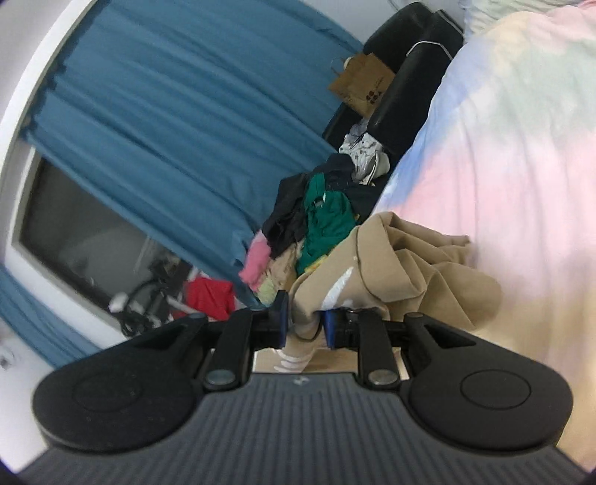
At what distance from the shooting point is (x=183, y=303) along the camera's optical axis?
1.174 metres

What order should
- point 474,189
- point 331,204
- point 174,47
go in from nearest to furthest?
point 474,189 < point 331,204 < point 174,47

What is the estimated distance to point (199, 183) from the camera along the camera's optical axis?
138.9 cm

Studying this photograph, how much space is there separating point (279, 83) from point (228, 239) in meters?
0.904

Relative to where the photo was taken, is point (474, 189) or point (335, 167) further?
point (335, 167)

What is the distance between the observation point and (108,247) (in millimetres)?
1521

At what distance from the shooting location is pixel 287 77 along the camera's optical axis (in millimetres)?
1370

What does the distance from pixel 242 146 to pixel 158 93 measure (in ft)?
1.919

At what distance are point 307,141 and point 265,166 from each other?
0.271 m

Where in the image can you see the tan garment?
(417, 272)

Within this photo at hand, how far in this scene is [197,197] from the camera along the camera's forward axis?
1390mm

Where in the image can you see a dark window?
(86, 243)

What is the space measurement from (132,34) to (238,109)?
89.3cm

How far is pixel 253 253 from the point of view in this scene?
51.47 inches

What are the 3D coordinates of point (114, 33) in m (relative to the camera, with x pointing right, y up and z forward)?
(-1.153, 1.216, 1.054)

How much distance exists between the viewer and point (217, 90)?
4.301ft

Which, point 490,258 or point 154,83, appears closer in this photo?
point 490,258

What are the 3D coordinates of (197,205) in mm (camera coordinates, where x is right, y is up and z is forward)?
(-562, 139, 1393)

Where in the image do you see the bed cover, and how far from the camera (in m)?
(514, 157), 0.250 m

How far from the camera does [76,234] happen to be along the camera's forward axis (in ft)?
4.717
